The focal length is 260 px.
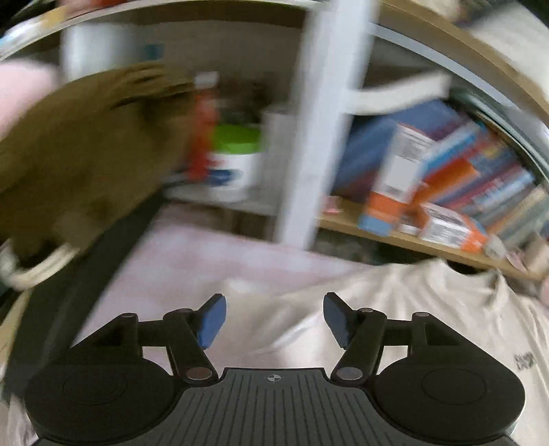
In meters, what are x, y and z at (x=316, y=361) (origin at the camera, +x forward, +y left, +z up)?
(0.203, -0.036, -0.109)

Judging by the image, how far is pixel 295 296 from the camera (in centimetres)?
25.6

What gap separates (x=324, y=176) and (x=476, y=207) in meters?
0.31

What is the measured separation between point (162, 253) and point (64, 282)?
0.12 metres

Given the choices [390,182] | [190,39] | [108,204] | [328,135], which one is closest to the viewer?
[108,204]

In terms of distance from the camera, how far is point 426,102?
27.8 centimetres

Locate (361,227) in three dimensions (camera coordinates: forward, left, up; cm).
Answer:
(32.9, -11.5, 1.1)

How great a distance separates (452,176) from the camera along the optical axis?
0.32 meters

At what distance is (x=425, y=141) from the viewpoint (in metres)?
0.24

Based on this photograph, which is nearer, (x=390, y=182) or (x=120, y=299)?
(x=120, y=299)

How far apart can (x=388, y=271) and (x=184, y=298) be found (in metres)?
0.25

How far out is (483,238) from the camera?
330mm

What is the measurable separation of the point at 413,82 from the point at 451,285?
278 millimetres

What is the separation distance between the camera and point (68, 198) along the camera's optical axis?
171 mm

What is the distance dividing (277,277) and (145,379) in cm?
22.3

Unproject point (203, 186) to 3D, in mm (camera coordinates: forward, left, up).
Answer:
(379, 110, 77)

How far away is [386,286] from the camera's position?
28.7cm

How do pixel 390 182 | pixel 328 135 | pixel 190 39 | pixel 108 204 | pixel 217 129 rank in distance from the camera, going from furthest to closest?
pixel 190 39, pixel 217 129, pixel 390 182, pixel 328 135, pixel 108 204

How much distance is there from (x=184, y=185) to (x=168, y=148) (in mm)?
149

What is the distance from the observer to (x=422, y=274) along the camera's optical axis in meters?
0.30

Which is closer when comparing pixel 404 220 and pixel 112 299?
pixel 112 299

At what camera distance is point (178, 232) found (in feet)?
0.98

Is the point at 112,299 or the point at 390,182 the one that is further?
the point at 390,182
